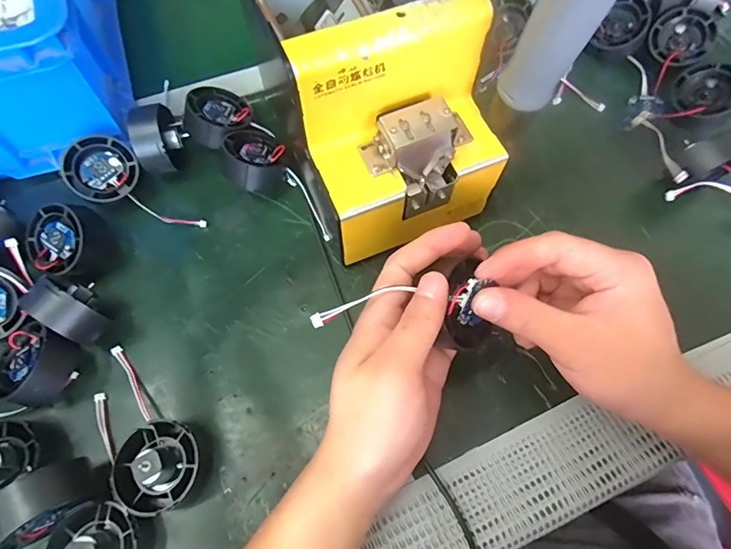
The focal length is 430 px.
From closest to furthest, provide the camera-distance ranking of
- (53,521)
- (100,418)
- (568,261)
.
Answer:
(568,261) < (53,521) < (100,418)

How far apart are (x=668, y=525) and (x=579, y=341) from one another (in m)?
0.344

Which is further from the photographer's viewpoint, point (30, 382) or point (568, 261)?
point (30, 382)

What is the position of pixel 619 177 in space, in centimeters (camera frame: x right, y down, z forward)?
(23.3, -8.9, 39.6)

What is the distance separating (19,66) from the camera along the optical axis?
287mm

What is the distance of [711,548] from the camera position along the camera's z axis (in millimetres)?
422

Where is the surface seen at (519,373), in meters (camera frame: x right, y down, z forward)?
(0.108, 0.069, 0.304)

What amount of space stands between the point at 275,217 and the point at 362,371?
7.72 inches

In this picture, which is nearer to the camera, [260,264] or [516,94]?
[516,94]

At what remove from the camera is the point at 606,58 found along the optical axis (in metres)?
0.418

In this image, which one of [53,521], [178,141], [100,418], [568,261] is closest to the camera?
[568,261]

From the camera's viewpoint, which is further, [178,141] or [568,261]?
[178,141]

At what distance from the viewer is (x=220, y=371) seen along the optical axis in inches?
12.00

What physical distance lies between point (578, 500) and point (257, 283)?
0.264 m

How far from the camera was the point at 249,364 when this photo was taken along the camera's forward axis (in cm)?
30.5

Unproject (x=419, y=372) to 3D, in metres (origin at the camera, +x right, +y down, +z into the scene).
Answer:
(0.025, 0.046, 0.203)

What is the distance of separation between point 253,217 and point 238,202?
2.0 centimetres

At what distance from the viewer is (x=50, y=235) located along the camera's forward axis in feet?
1.053

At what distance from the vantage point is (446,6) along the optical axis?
244mm

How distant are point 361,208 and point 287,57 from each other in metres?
0.094

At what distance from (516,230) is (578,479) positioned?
18.4cm

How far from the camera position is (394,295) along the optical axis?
23.0 cm

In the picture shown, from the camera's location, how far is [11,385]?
276mm
